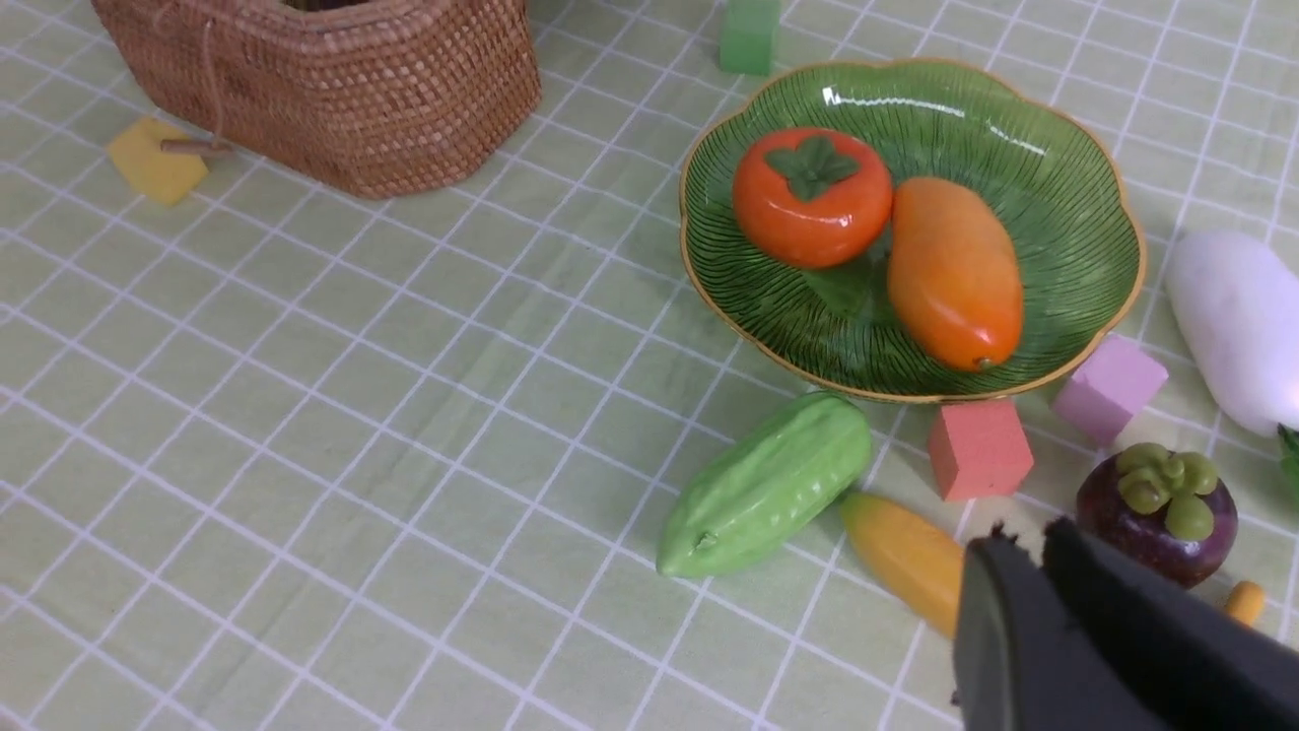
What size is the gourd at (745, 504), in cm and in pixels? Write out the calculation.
Actual size ≈ 12.0 cm
Opposite edges: (662, 574), (859, 409)
Size in pixels = √((859 − 662)² + (574 − 409)²) = 257 px
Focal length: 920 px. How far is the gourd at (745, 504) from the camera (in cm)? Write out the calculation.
Depth = focal length × actual size / size in pixels = 920 × 12.0 / 257 = 43.0 cm
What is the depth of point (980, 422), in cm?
44.0
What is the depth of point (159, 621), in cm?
44.2
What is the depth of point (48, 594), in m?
0.452
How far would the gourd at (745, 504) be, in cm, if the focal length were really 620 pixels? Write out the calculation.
Depth = focal length × actual size / size in pixels = 620 × 12.0 / 257 = 28.9 cm
